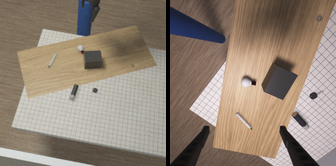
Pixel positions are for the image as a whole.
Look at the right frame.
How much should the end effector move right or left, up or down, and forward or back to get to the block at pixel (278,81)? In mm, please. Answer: 88 to the right, 0 up and 179 forward
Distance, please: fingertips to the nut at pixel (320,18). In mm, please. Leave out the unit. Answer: 350
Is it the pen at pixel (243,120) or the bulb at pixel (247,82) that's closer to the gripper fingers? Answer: bulb
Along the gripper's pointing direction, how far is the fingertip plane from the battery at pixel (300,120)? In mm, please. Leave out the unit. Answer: 218
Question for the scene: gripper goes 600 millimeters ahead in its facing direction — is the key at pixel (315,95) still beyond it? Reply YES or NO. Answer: NO
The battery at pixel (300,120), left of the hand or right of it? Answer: right
